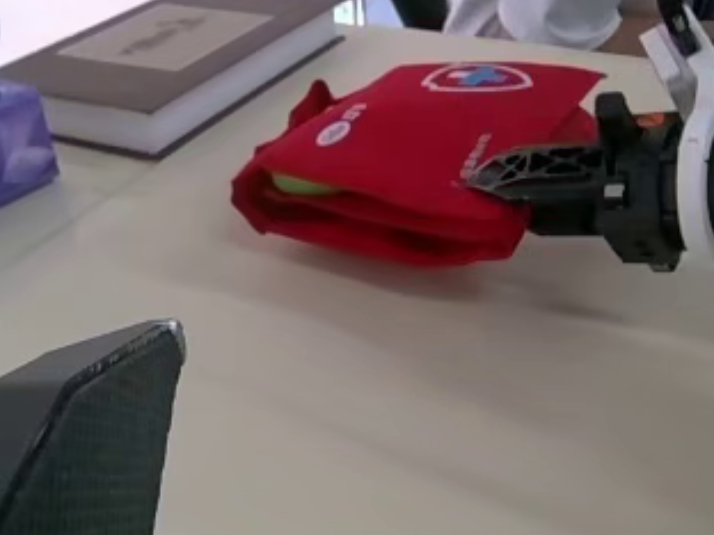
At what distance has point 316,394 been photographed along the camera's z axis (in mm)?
379

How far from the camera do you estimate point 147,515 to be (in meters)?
0.092

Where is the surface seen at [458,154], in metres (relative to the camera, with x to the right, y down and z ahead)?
(0.049, -0.053, 0.425)

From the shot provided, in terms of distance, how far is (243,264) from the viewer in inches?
18.81

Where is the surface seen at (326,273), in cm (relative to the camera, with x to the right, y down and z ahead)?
(-1.5, 0.4, 46.5)

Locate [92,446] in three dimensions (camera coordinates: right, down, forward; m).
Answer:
(-0.022, 0.015, 0.077)

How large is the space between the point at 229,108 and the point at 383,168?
261 mm

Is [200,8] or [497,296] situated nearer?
[497,296]

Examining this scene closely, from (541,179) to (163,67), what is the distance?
35.0 cm

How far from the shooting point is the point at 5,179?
0.546m

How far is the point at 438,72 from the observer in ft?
1.652

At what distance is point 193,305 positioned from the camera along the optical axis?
446 mm

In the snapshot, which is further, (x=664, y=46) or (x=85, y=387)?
(x=664, y=46)

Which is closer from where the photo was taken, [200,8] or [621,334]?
[621,334]

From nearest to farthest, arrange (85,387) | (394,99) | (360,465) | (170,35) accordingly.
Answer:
(85,387) < (360,465) < (394,99) < (170,35)

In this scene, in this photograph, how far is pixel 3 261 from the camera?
0.492 meters

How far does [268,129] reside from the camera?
2.057 ft

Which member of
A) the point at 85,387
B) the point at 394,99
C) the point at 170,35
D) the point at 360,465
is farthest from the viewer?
the point at 170,35

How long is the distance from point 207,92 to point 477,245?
0.292m

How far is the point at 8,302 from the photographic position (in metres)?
0.458

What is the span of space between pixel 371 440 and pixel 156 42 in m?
0.435

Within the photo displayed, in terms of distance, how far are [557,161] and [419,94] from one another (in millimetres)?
116

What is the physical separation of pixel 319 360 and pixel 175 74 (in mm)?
310
